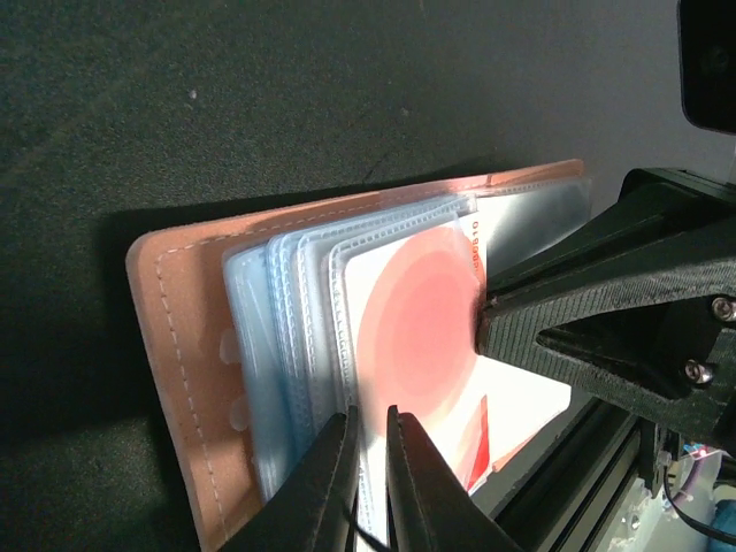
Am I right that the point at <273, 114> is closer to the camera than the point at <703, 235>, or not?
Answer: Yes
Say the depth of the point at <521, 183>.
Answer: 5.9 inches
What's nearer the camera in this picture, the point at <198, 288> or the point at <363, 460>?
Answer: The point at <198, 288>
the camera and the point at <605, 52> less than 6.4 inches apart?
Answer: No
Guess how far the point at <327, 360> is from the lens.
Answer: 3.5 inches
